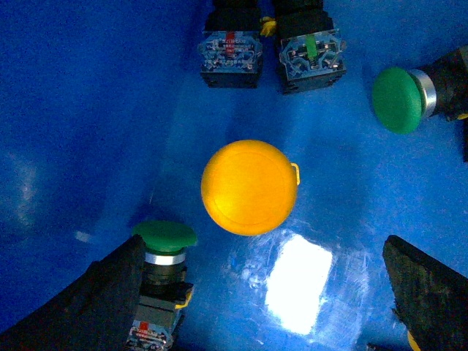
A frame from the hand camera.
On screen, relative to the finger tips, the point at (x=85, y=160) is higher.
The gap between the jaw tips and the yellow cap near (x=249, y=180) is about 21 millimeters.
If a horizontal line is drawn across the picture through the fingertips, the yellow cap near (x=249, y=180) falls above it.
